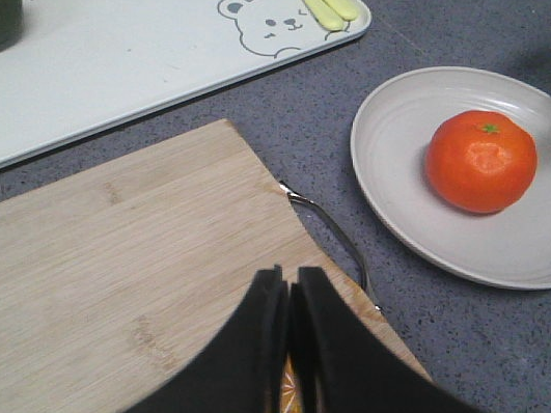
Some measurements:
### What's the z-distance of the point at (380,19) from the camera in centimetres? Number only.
49.7

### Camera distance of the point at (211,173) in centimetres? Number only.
34.7

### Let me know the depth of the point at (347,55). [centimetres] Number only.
45.9

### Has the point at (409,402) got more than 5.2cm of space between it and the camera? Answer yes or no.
yes

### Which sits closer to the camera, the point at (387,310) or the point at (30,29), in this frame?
point at (387,310)

